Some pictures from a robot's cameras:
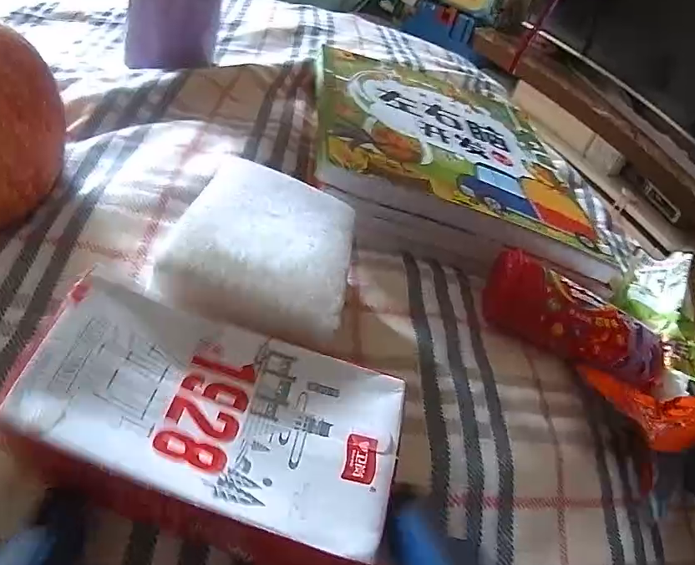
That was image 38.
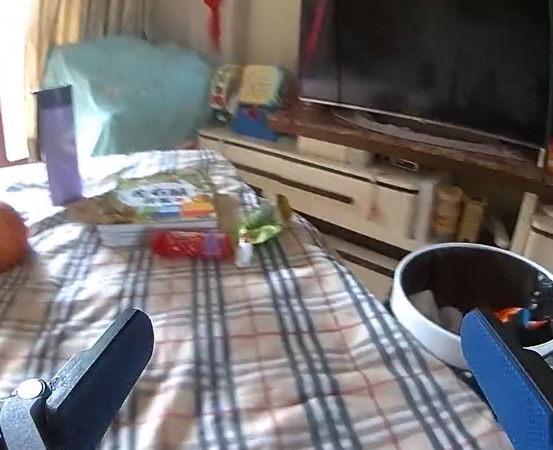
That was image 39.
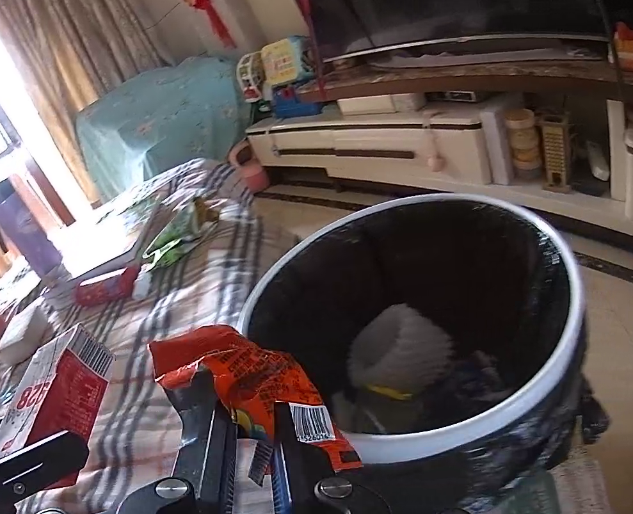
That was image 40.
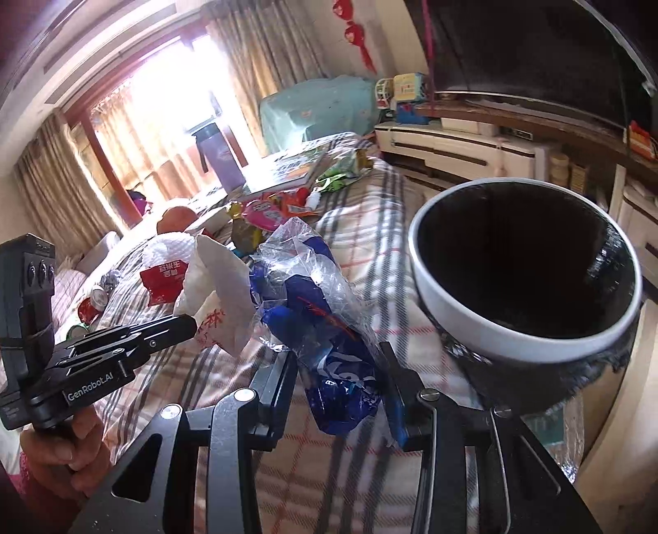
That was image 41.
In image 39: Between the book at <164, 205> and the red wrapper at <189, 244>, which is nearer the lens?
The red wrapper is nearer.
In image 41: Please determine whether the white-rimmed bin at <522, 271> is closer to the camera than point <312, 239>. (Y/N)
N
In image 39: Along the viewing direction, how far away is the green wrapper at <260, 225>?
Maybe 0.48 meters.
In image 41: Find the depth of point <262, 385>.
Estimated at 0.08 meters.
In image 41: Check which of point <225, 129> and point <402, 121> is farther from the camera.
Point <225, 129> lies farther out.
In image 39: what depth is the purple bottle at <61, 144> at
Around 0.51 meters.
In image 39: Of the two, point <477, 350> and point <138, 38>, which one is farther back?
Probably point <138, 38>.
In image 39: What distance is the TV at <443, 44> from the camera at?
Depth: 1.14 meters.
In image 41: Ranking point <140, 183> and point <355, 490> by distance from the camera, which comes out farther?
The more distant is point <140, 183>.
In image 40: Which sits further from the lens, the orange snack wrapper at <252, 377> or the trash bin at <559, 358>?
Farther: the trash bin
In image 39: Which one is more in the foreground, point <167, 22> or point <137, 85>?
Point <137, 85> is nearer.
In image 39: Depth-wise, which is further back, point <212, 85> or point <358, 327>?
Point <212, 85> sits farther back.
